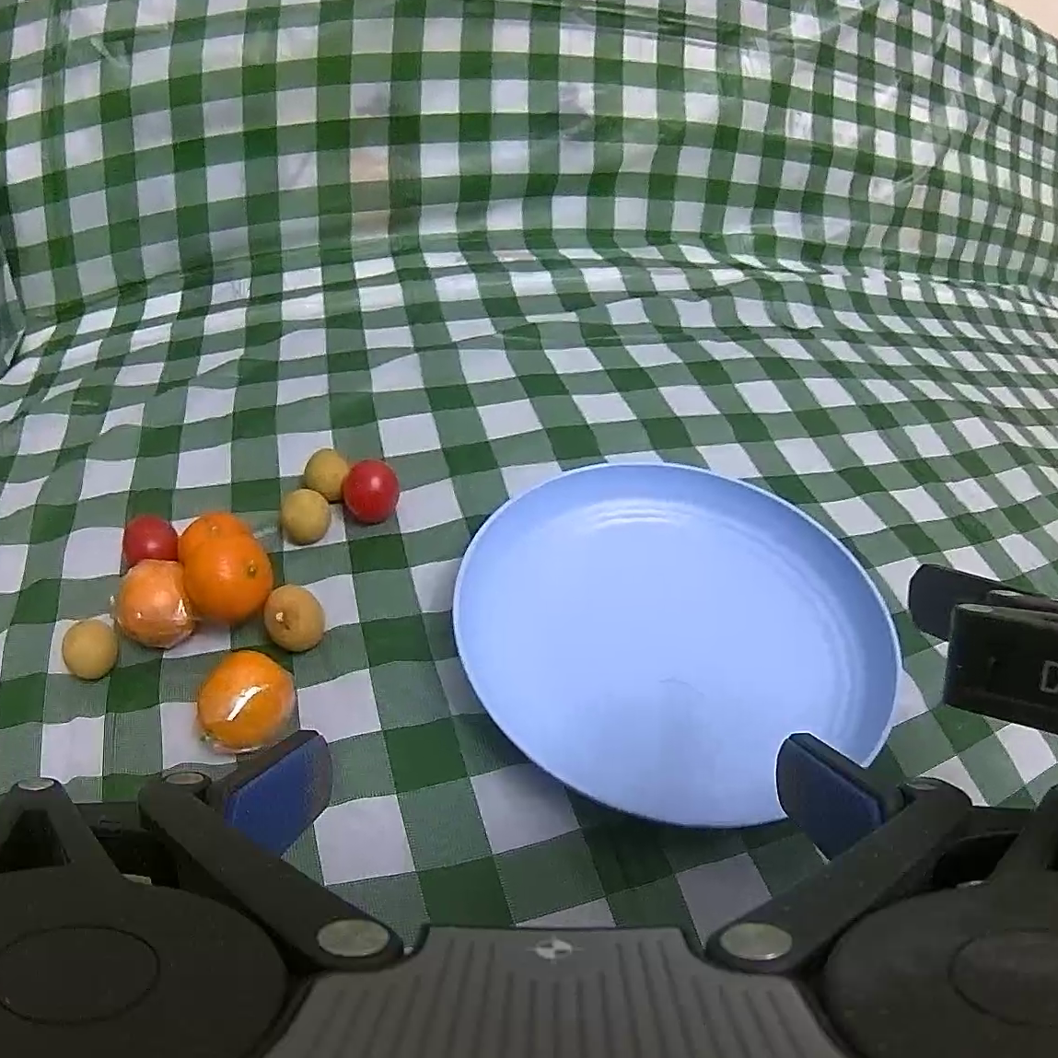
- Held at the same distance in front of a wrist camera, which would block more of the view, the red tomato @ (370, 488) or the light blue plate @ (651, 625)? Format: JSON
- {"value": "the light blue plate"}
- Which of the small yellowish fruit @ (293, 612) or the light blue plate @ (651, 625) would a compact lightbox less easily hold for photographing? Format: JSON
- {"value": "the light blue plate"}
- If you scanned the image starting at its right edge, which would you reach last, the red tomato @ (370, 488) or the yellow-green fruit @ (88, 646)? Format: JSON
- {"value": "the yellow-green fruit"}
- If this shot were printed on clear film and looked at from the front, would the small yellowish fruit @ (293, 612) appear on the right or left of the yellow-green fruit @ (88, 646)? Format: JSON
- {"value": "right"}
